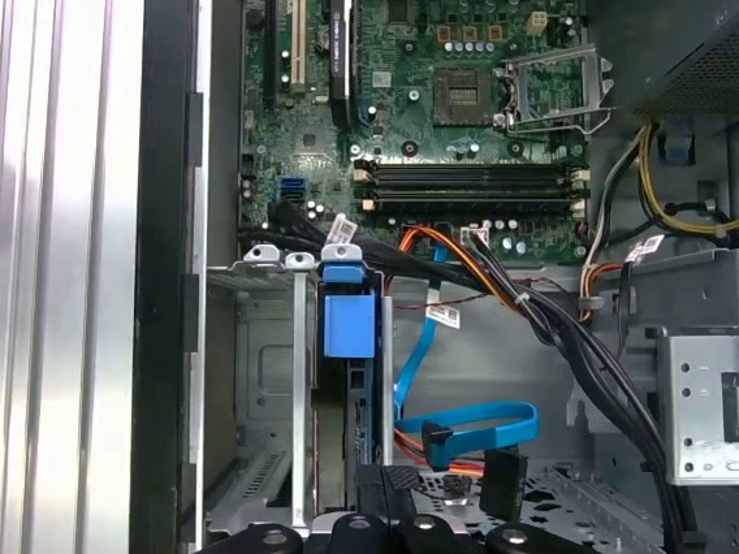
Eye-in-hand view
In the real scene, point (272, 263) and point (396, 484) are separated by 11.3 cm, point to point.
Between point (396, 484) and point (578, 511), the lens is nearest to point (396, 484).
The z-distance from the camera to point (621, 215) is 37.9 cm.
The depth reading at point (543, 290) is 37.0 cm.
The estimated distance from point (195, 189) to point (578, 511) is 27.0 cm.
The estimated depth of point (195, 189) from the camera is 21.4 cm.
